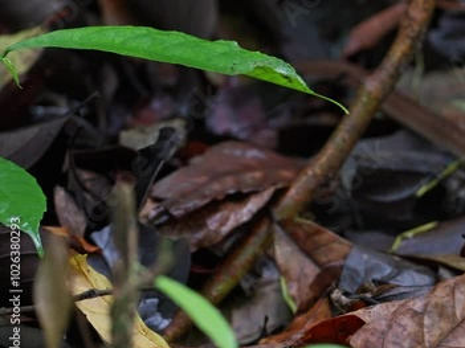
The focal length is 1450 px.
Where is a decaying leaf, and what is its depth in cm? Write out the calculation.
Pixel: (217, 191)
Opposite edges: (143, 221), (300, 160)
Span in the image = √((300 − 143)² + (221 − 160)²) = 168 px
True span ≈ 13.8 cm
Depth = focal length × true span ÷ span in the image = 1450 × 13.8 ÷ 168 = 119.1 cm
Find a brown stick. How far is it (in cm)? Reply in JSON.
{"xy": [452, 143], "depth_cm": 139.8}
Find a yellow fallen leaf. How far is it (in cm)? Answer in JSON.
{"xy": [142, 334], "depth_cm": 94.1}
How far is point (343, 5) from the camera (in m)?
1.861
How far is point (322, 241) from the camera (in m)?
1.134
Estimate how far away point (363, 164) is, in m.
1.360
